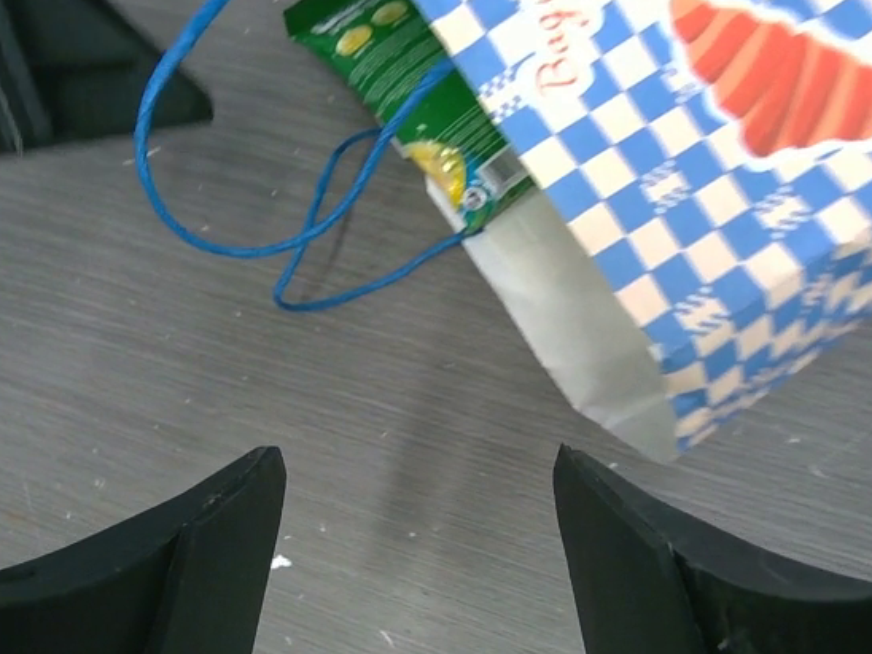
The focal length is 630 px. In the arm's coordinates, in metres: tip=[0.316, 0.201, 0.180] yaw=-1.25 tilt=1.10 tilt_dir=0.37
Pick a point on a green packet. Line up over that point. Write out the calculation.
Green packet: at (379, 45)
Where the gripper would land: (451, 496)
Offset right in the image: about -0.032 m
Offset up in the image: about 0.222 m
Image right, in the arm's axes = (cos(yaw), sin(yaw)) = (cos(-1.25), sin(-1.25)) = (0.315, -0.949)
Image up, in the arm's axes = (-sin(yaw), cos(yaw)) = (0.949, 0.315)
Move = offset right * image right + offset up * image up = -0.032 * (0.315, -0.949) + 0.222 * (0.949, 0.315) = (0.201, 0.100) m
Goal = tip + move = (0.316, 0.201) + (0.201, 0.100) = (0.517, 0.301) m
Distance to move = sqrt(0.201^2 + 0.100^2) = 0.225 m
Lined up before the move (within 0.02 m)? 0.225 >= 0.02, so no
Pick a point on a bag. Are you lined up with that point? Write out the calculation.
Bag: at (732, 156)
Where the gripper would land: (451, 496)
Offset right in the image: about 0.090 m
Offset up in the image: about 0.089 m
Image right, in the arm's axes = (cos(yaw), sin(yaw)) = (cos(-1.25), sin(-1.25)) = (0.315, -0.949)
Image up, in the arm's axes = (-sin(yaw), cos(yaw)) = (0.949, 0.315)
Move = offset right * image right + offset up * image up = 0.090 * (0.315, -0.949) + 0.089 * (0.949, 0.315) = (0.113, -0.057) m
Goal = tip + move = (0.316, 0.201) + (0.113, -0.057) = (0.429, 0.144) m
Distance to move = sqrt(0.113^2 + (-0.057)^2) = 0.127 m
Lined up (within 0.02 m)? 0.127 >= 0.02, so no
